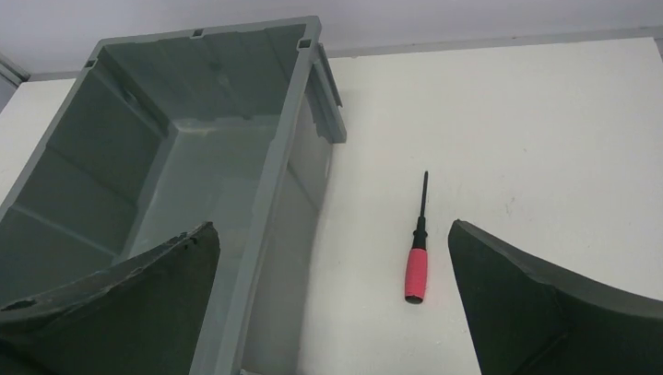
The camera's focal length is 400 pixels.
The z-distance from the camera to pixel <633, 305> is 2.8 in.
The actual distance between pixel <277, 92> and pixel <572, 331> is close to 19.1 in.
Taking depth into account, pixel <633, 305> and pixel <600, 75> are 21.3 in apart.
The distance between the lens and pixel <600, 75> is 19.5 in.
Pixel <408, 320> sits 16.1 in from the camera.
The range from the camera to pixel <277, 92> is 20.4 in.
Depth-wise, of pixel <507, 343> and pixel <572, 331>, the nearer is pixel <572, 331>.
